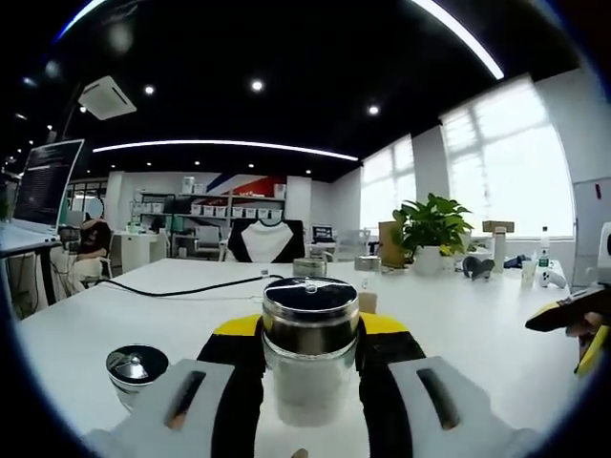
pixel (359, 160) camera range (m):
4.40
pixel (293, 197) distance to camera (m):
5.35
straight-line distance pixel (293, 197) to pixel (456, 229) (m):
4.83
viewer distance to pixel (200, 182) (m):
4.83
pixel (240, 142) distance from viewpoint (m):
3.42
